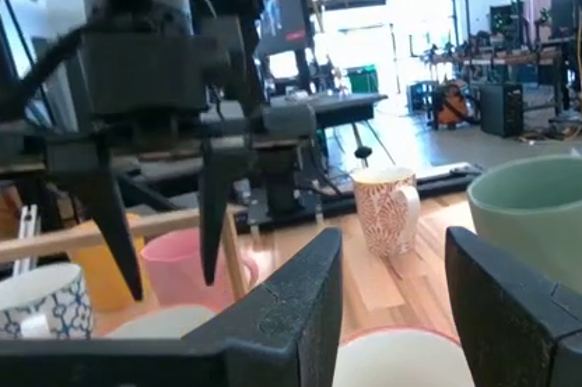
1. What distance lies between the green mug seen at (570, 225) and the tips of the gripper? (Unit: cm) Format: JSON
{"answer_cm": 17.2}
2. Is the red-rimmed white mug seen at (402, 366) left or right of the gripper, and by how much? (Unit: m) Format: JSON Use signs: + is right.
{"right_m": 0.012}
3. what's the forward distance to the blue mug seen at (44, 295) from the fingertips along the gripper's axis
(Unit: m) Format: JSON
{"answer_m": 0.214}
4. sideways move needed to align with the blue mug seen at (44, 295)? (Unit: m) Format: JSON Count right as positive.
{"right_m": -0.269}
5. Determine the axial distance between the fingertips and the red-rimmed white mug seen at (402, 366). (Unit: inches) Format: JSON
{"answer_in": 3.3}
